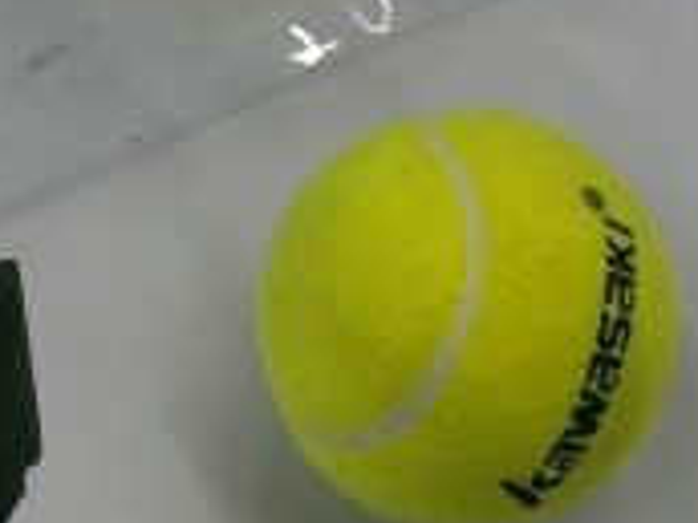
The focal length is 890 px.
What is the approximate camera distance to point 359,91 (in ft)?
0.674

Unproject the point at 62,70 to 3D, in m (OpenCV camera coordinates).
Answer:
(-0.067, -0.045, 0.208)

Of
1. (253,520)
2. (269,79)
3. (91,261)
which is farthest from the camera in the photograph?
(269,79)

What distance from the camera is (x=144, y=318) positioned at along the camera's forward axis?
17.9 cm

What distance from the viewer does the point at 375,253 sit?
4.65 inches

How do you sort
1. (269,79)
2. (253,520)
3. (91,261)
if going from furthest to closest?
(269,79)
(91,261)
(253,520)

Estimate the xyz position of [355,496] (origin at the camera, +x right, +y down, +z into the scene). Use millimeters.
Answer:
(1, 36, 135)

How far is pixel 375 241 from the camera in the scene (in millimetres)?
119

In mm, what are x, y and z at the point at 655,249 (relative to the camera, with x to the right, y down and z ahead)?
(44, -2, 126)

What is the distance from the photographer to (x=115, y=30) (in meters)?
0.214

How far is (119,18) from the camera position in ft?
0.708

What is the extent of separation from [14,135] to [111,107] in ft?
0.073

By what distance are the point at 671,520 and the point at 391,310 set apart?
0.081 m

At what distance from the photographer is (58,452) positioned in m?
0.167

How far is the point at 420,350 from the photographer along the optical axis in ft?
0.375

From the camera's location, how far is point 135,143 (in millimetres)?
199

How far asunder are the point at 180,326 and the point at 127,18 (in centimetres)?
8.4

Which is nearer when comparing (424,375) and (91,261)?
(424,375)

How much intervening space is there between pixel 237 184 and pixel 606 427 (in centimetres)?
10.3

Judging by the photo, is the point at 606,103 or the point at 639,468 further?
the point at 606,103

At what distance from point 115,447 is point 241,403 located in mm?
24

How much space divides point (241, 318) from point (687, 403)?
89mm

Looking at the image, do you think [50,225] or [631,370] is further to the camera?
[50,225]
